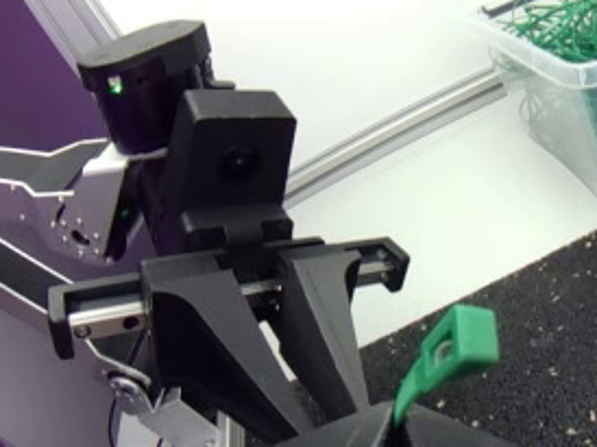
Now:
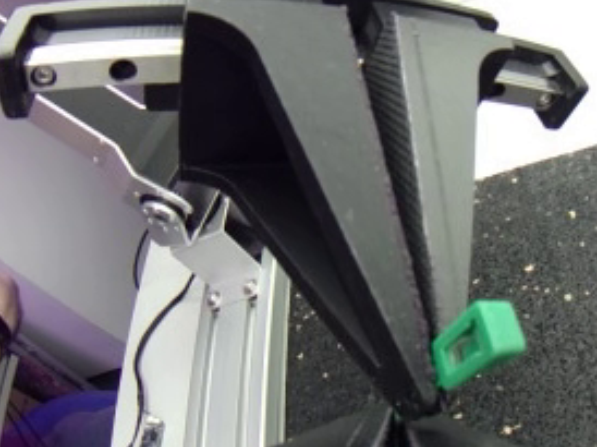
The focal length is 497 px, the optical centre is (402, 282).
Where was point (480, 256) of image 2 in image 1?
hidden
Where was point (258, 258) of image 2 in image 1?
[214, 421]
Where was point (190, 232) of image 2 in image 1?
[153, 401]
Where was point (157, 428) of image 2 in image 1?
out of view
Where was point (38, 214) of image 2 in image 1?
[14, 379]
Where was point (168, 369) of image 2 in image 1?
out of view
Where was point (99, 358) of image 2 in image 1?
out of view
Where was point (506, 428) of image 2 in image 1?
out of view
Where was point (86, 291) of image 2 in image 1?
out of view
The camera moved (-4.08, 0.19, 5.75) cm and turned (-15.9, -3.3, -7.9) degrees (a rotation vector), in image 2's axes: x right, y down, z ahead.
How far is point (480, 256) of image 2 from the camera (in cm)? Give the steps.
Match in image 1: hidden, so can't triangulate
Depth ≈ 35.4 cm
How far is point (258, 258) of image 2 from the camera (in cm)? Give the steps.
Match in image 1: (214, 421)
Lens distortion: too large to triangulate
Depth ≈ 40.1 cm
